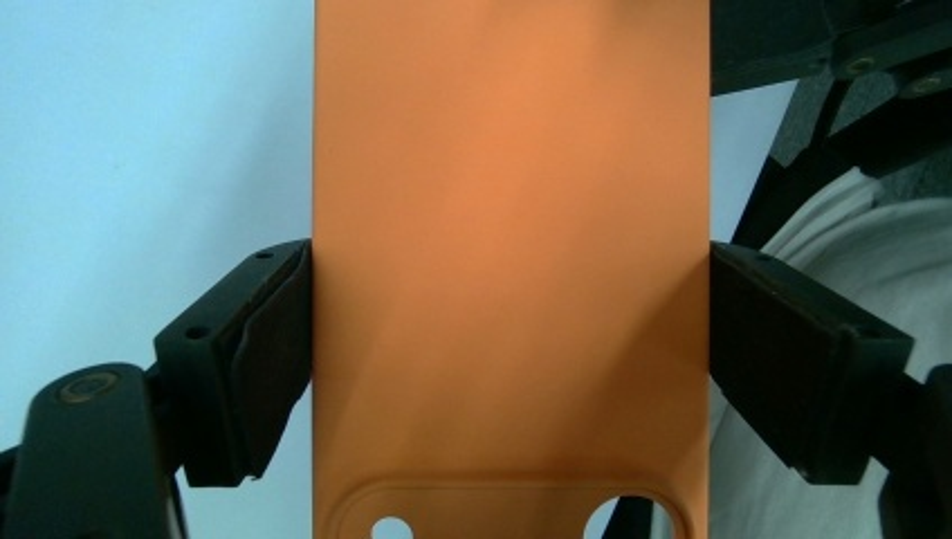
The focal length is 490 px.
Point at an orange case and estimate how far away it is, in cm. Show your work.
Location: (510, 138)
Edge pixels: (317, 269), (706, 269)
Size in pixels = 706 − 317 = 389 px
Real size ≈ 6.7 cm
Depth = focal length × real size / size in pixels = 490 × 6.7 / 389 = 8.4 cm
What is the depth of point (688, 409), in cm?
8.3
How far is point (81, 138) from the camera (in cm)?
20.1
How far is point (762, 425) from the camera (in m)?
0.07
